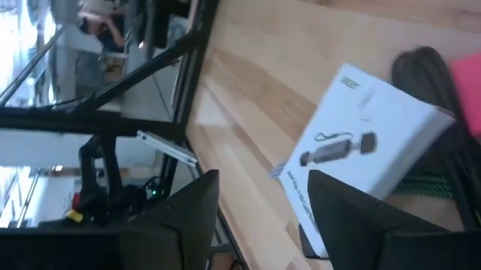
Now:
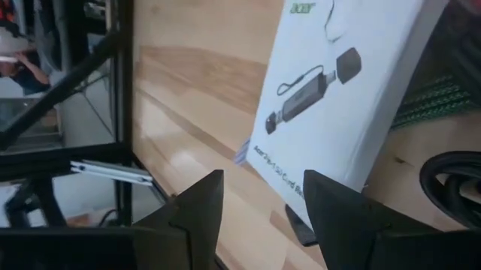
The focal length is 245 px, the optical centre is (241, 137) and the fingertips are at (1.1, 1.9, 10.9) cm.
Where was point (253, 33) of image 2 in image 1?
[311, 76]
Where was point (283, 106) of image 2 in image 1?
[316, 150]
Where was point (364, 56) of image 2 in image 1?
[379, 142]
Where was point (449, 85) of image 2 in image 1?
[441, 177]
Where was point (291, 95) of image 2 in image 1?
[324, 145]
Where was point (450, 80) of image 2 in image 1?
[443, 174]
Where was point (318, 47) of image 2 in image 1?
[352, 118]
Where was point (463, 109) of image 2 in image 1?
[447, 197]
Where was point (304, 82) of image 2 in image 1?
[335, 140]
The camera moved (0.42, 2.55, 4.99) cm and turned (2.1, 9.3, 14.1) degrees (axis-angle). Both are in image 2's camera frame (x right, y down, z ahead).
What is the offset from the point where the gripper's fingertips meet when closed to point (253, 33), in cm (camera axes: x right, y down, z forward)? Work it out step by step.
Same point in image 1: (311, 76)
Lens distortion: small
Corrected for the turn = (311, 76) rotated by (-2.1, -9.3, -14.1) degrees = (254, 77)
Shift in y = 77 − 33 = 44 px
Pixels from centre = 77 − 137 = -60 px
Depth = (focal length × move down − pixels from centre × move ahead) / shift = (245 × 2.55 − (-60) × 4.99) / 44 = (624.75 − (-299.4)) / 44 = 924.15 / 44 = 21.0 cm
Right of the camera = (x − centre x) × depth / focal length = (253 − 241) × 21.0 / 245 = 1.0 cm
Down from the camera = (y − centre y) × depth / focal length = (33 − 137) × 21.0 / 245 = -8.9 cm
Offset = (right, down, depth) − fingertips = (1.0, -8.9, 21.0) − (1.1, 1.9, 10.9) = (-0.1, -10.8, 10.1) cm
Between the fingers? no
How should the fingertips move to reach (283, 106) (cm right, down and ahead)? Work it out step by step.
Same point in image 1: (316, 150)
Lens distortion: small
Corrected for the turn = (316, 150) rotated by (-2.1, -9.3, -14.1) degrees = (277, 145)
Shift in y = 145 − 106 = 39 px
Pixels from centre = 145 − 137 = 8 px
Depth = (focal length × move down − pixels from centre × move ahead) / shift = (245 × 2.55 − 8 × 4.99) / 39 = (624.75 − 39.92) / 39 = 584.83 / 39 = 15.0 cm
Right of the camera = (x − centre x) × depth / focal length = (283 − 241) × 15.0 / 245 = 2.6 cm
Down from the camera = (y − centre y) × depth / focal length = (106 − 137) × 15.0 / 245 = -1.9 cm
Offset = (right, down, depth) − fingertips = (2.6, -1.9, 15.0) − (1.1, 1.9, 10.9) = (1.5, -3.8, 4.1) cm
Between the fingers? no
